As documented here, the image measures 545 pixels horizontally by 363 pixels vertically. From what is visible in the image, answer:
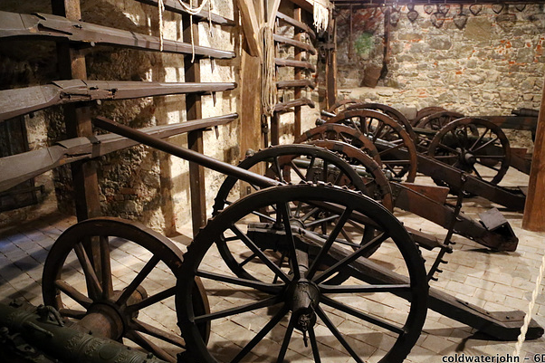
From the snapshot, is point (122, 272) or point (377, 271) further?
point (122, 272)

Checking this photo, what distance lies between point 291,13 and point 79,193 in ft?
19.5

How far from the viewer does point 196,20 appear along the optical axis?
3.71 metres

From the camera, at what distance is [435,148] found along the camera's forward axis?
525cm

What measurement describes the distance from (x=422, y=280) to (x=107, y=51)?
3611 millimetres

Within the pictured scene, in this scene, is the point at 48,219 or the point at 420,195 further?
the point at 48,219

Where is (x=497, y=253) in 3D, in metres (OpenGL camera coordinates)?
(2.15, -0.69, -3.75)

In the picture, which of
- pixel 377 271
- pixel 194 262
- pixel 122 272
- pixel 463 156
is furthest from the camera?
pixel 463 156

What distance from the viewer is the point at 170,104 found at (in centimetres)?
410

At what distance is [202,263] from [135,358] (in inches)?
81.5

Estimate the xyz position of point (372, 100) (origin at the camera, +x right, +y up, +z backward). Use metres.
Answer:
(2.41, 1.97, -9.49)

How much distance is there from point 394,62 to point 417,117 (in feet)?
7.85

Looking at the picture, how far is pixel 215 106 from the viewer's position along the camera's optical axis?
15.9 ft

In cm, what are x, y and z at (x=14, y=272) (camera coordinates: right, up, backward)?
(-217, -77, -329)

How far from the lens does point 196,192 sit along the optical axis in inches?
155

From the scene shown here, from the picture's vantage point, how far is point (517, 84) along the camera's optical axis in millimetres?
8677

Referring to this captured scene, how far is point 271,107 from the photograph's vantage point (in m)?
4.95

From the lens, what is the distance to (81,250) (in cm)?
206

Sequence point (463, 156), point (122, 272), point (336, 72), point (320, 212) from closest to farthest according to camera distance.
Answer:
point (122, 272) < point (320, 212) < point (463, 156) < point (336, 72)

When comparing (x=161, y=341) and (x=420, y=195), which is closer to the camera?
(x=161, y=341)

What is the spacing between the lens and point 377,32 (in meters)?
9.24

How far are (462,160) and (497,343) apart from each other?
140 inches

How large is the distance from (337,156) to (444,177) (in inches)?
84.1
